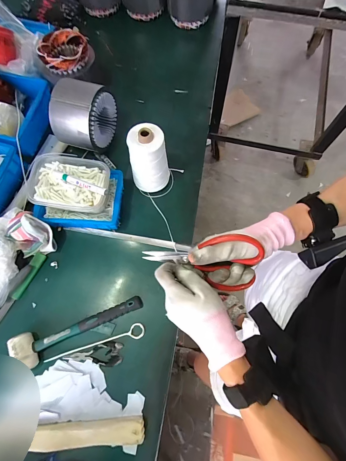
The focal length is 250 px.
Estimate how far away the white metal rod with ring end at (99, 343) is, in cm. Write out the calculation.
Opposite edges: (43, 363), (141, 323)
Real size ≈ 23.1 cm
Size in the image = sqrt((141 - 43)^2 + (363 - 323)^2) = 106 px
Depth = focal length * real size / size in the image = 250 * 23.1 / 106 = 54.5 cm
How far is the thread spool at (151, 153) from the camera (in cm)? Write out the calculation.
Opposite edges: (142, 123), (154, 193)
Real size ≈ 16.7 cm
Size in the image = sqrt((154 - 142)^2 + (193 - 123)^2) = 71 px
Depth = focal length * real size / size in the image = 250 * 16.7 / 71 = 58.8 cm
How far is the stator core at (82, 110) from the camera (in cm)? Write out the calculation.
Opposite edges: (81, 80), (82, 148)
Real size ≈ 17.2 cm
Size in the image = sqrt((82 - 81)^2 + (148 - 80)^2) = 68 px
Depth = focal length * real size / size in the image = 250 * 17.2 / 68 = 63.2 cm
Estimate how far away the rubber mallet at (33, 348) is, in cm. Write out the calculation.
Opposite edges: (13, 357), (137, 296)
Real size ≈ 30.4 cm
Size in the image = sqrt((137 - 13)^2 + (357 - 296)^2) = 138 px
Depth = focal length * real size / size in the image = 250 * 30.4 / 138 = 55.1 cm
